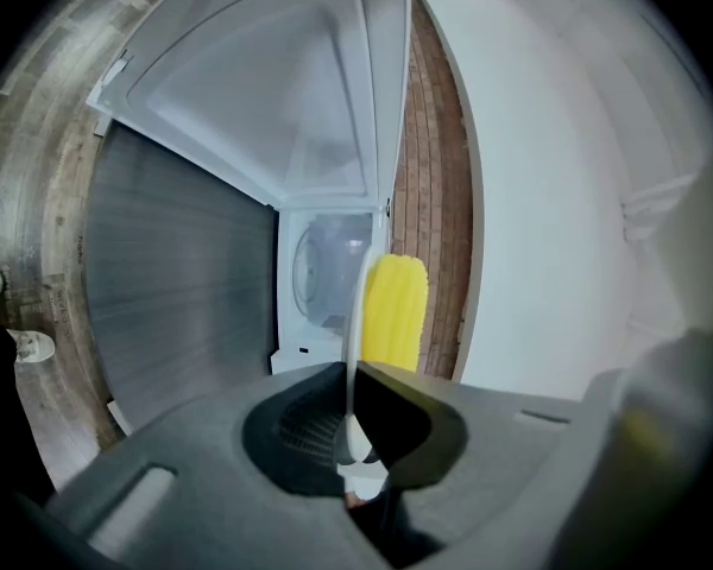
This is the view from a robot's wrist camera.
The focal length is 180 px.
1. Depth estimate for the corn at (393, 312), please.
0.132 m.
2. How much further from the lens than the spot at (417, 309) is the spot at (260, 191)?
0.115 m.
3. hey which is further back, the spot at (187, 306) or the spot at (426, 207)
The spot at (426, 207).
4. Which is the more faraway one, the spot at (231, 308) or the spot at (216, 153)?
The spot at (231, 308).
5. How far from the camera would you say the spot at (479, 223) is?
0.655 m.
